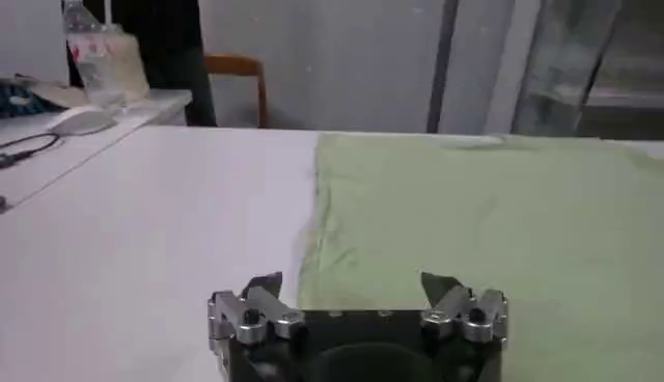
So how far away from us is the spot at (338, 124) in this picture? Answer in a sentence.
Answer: Its depth is about 1949 millimeters.
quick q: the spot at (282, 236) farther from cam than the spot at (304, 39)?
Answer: no
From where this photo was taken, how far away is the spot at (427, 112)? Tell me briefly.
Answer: Approximately 1894 millimeters.
